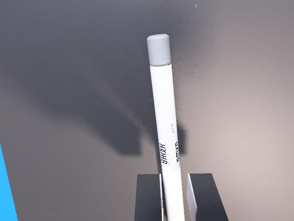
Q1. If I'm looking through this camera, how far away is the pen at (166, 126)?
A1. About 11.7 cm

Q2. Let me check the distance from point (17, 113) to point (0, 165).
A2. About 3.6 cm

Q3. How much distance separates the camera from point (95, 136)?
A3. About 13.0 cm

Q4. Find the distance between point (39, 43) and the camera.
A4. About 11.3 cm

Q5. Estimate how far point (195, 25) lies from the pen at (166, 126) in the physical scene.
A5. About 4.7 cm

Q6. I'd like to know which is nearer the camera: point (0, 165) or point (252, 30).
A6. Point (252, 30)

